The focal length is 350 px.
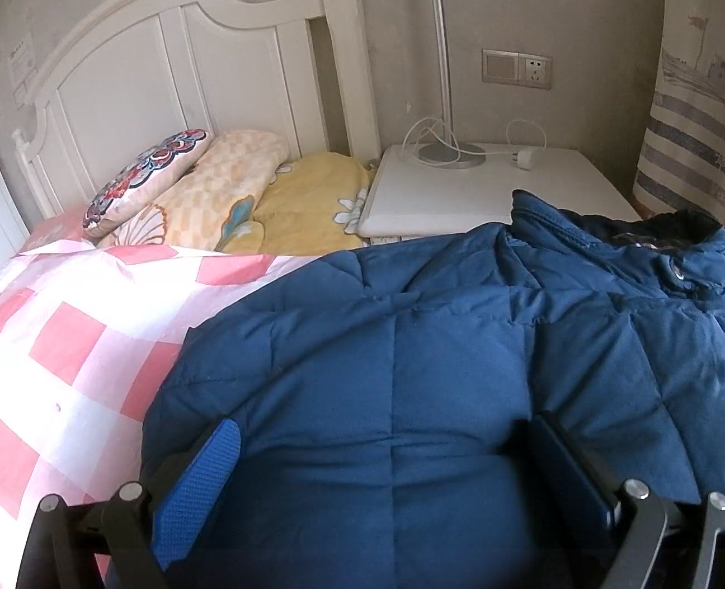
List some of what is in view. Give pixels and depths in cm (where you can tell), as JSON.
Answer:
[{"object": "white headboard", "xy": [189, 66], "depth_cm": 67.0}, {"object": "yellow blanket", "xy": [301, 206], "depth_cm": 63.3}, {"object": "pink-and-white checked bed sheet", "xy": [66, 357]}, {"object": "large blue quilted jacket", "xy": [495, 345], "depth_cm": 11.8}, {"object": "white nightstand", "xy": [495, 189], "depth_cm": 56.9}]

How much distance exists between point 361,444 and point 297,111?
835 millimetres

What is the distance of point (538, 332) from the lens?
0.12m

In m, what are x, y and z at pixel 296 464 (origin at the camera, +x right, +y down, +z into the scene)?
(-0.021, 0.051, 0.095)

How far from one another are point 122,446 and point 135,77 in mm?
1035

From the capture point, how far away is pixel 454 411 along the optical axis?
10.2 cm

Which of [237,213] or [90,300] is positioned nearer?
[90,300]

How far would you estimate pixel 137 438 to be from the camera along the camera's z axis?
0.15m

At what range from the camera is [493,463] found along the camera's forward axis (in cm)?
9.0

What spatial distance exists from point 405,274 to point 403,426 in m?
0.10

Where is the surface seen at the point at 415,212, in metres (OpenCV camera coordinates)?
(0.084, -0.133, 0.542)

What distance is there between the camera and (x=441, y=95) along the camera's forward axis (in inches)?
25.83

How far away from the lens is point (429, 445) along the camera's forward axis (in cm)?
9.6

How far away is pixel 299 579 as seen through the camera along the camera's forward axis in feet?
0.21

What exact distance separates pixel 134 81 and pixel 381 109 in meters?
0.73

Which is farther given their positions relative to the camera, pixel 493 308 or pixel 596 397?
pixel 493 308

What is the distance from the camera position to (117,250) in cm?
24.0
